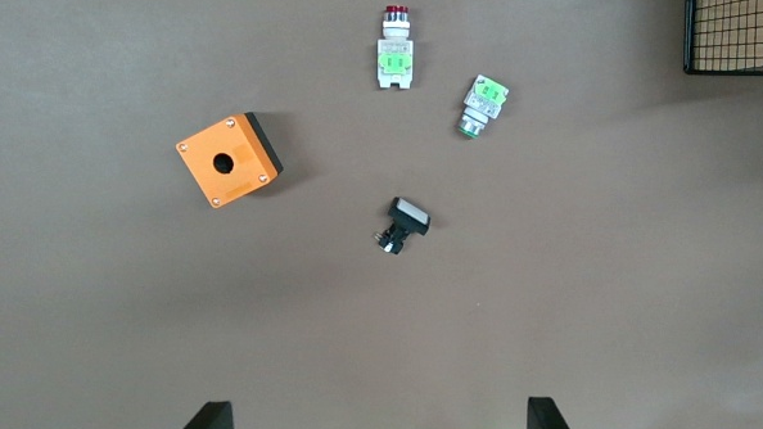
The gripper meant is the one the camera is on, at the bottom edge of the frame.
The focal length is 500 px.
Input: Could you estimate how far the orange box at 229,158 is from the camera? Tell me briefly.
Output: 52.6 centimeters or so.
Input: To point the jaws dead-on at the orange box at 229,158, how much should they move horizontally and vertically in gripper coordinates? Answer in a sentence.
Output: It's 18.7 centimeters left and 9.8 centimeters up.
